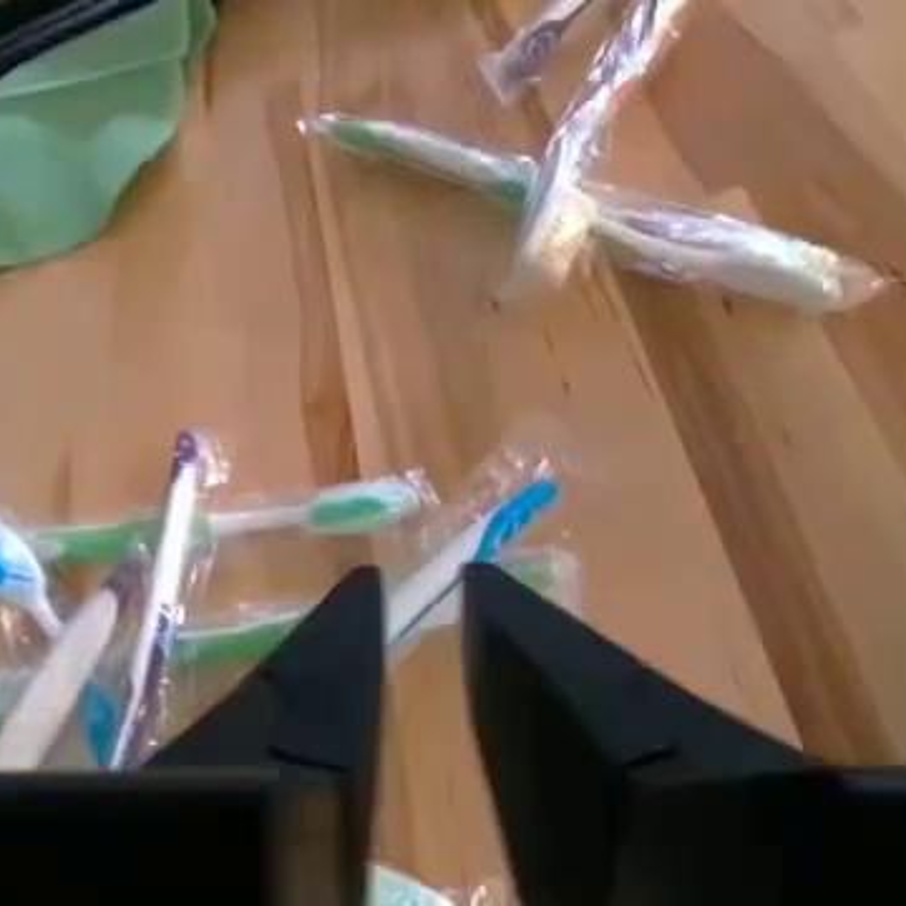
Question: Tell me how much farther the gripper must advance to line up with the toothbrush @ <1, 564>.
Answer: 11.6 cm.

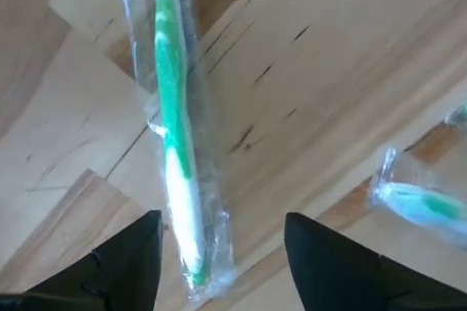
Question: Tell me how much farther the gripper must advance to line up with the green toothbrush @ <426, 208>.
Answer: 2.5 cm.

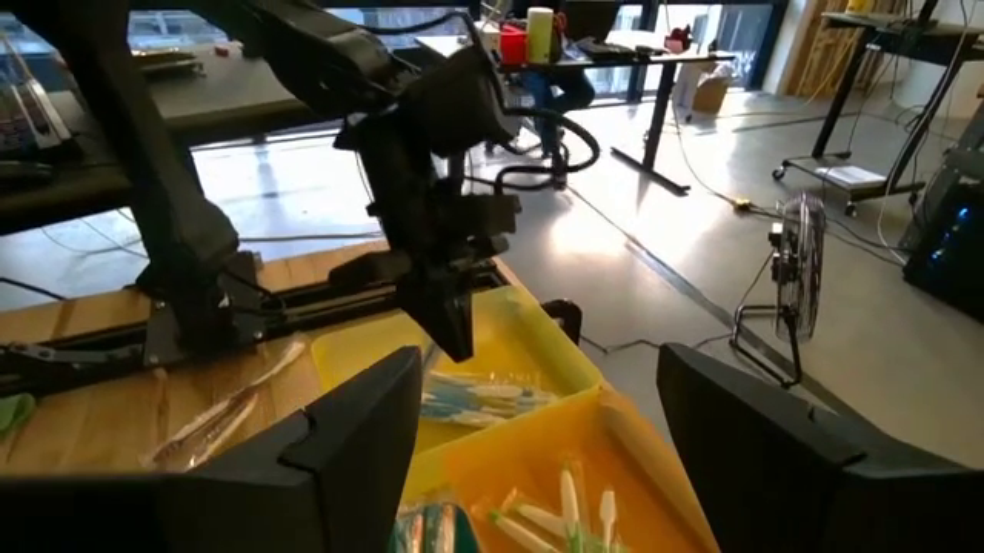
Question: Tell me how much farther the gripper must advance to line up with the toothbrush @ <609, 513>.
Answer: 22.6 cm.

